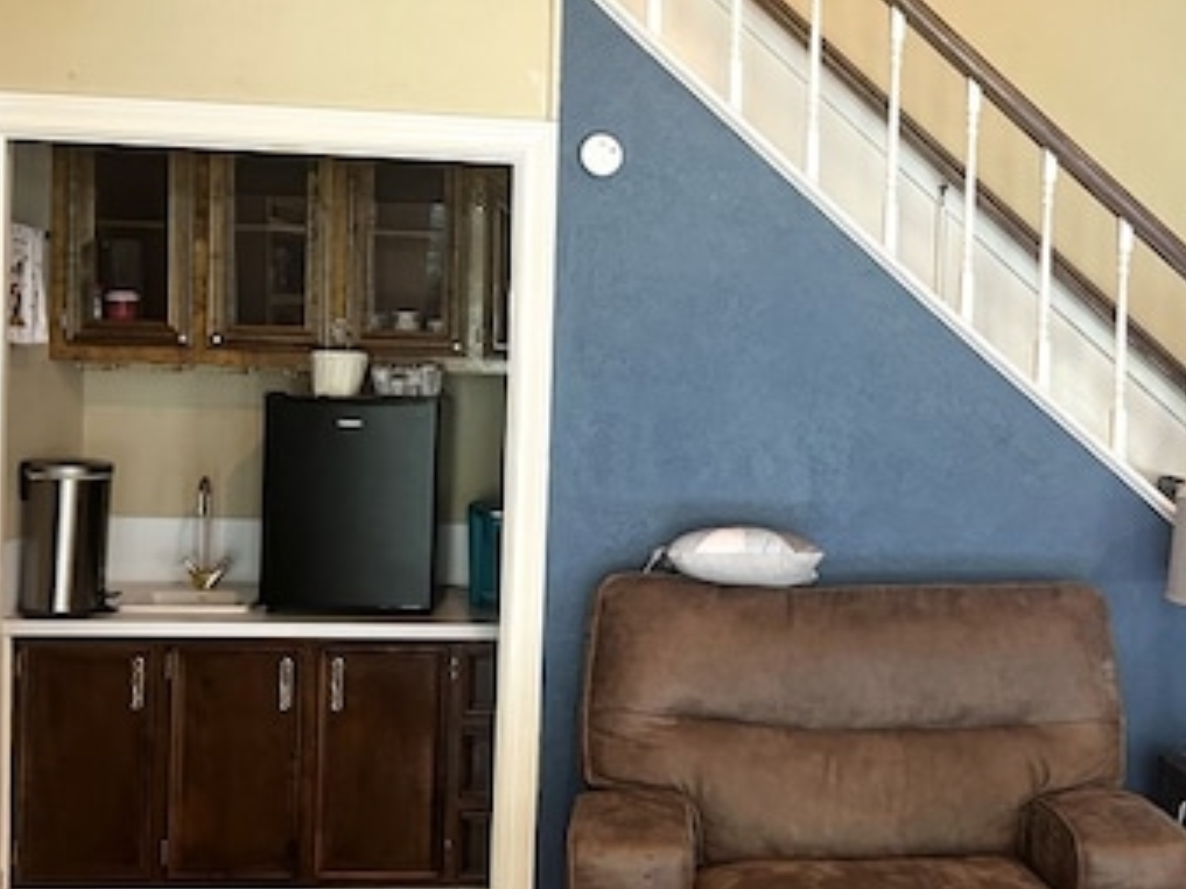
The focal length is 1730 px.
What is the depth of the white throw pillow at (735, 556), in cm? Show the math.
Edges: (649, 557), (821, 564)
True size: about 38.0 cm
Apparent size = sqrt((821 - 649)^2 + (564 - 557)^2) = 172 px
Depth = focal length * true size / apparent size = 1730 * 38.0 / 172 = 382.2 cm
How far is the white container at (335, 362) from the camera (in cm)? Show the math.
Edges: (339, 317), (339, 398)
True size: about 21.6 cm
Apparent size = 398 - 317 = 81 px
Depth = focal length * true size / apparent size = 1730 * 21.6 / 81 = 461.3 cm
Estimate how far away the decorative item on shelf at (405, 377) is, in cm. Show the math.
Edges: (370, 379), (442, 379)
True size: about 20.3 cm
Apparent size = 442 - 370 = 72 px
Depth = focal length * true size / apparent size = 1730 * 20.3 / 72 = 487.8 cm
